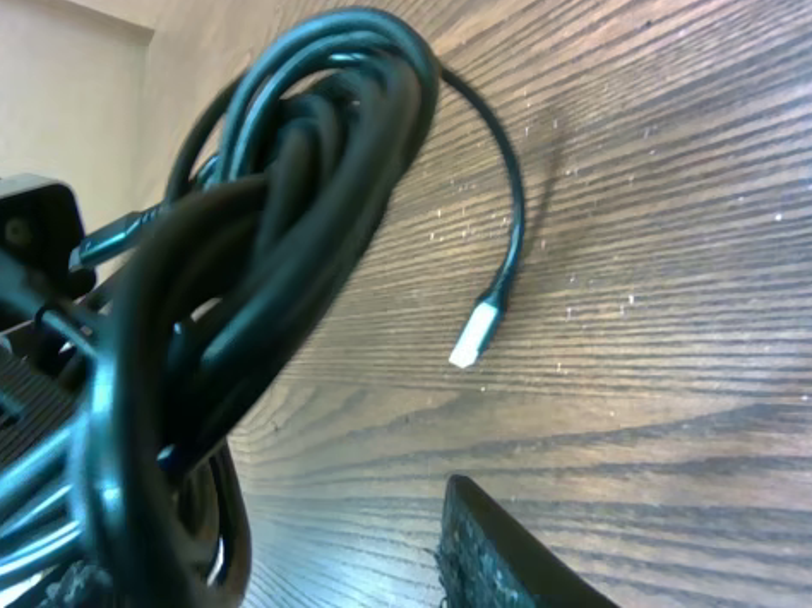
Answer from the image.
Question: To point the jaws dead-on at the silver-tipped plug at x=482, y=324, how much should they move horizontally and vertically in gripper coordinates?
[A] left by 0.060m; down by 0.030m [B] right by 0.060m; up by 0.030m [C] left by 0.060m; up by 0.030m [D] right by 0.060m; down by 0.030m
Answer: [D] right by 0.060m; down by 0.030m

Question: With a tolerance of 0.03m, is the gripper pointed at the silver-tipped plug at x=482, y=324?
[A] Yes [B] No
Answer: [B] No

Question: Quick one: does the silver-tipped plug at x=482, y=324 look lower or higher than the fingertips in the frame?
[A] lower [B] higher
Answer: [B] higher

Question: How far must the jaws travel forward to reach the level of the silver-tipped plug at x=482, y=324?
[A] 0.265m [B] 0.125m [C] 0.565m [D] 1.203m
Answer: [B] 0.125m

